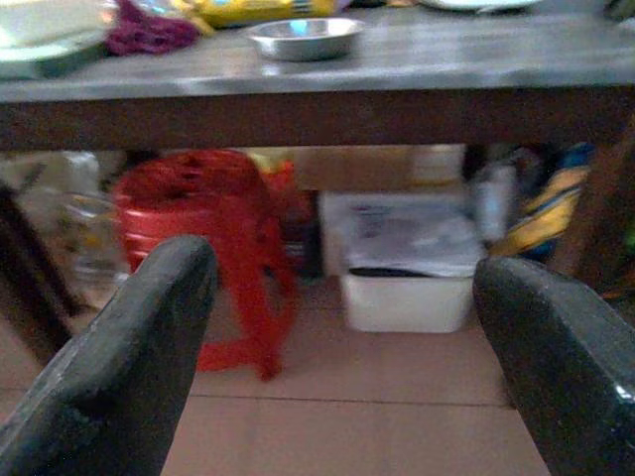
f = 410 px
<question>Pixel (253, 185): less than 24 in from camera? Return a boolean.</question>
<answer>false</answer>
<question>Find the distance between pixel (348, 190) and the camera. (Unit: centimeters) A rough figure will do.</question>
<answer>Close to 108 cm.</answer>
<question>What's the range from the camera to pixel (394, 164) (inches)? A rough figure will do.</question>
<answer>The depth is 40 in.</answer>
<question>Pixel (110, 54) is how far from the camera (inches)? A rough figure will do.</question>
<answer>About 23 in.</answer>
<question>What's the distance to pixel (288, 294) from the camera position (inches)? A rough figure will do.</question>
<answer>It's about 42 in away.</answer>
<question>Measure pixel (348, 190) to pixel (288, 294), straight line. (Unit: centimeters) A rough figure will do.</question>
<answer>Approximately 32 cm.</answer>
